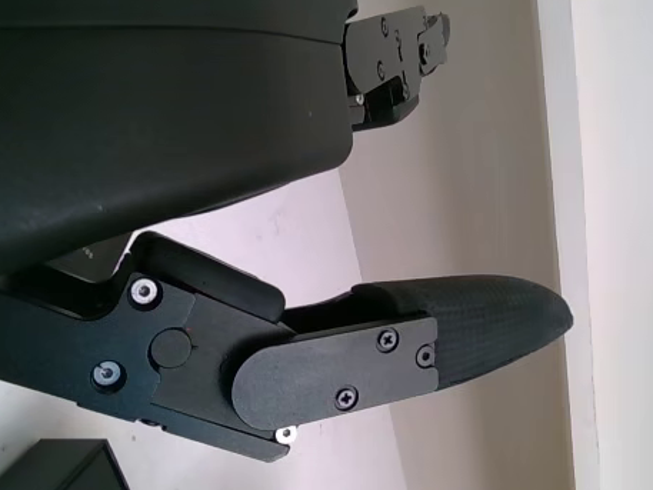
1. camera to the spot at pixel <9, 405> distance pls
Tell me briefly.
Looks like 216 mm.
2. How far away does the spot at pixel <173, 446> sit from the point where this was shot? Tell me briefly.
The camera is 312 mm from the spot at pixel <173, 446>.
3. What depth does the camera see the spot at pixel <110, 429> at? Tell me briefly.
About 267 mm from the camera.
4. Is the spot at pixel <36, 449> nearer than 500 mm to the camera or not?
yes
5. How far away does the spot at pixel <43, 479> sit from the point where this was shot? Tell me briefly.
196 mm, roughly.
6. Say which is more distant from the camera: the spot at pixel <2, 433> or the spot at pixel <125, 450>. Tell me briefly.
The spot at pixel <125, 450> is farther.
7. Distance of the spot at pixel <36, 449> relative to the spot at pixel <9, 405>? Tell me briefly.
Approximately 21 mm.
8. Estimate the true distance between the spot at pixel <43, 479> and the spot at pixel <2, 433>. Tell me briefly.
About 30 mm apart.
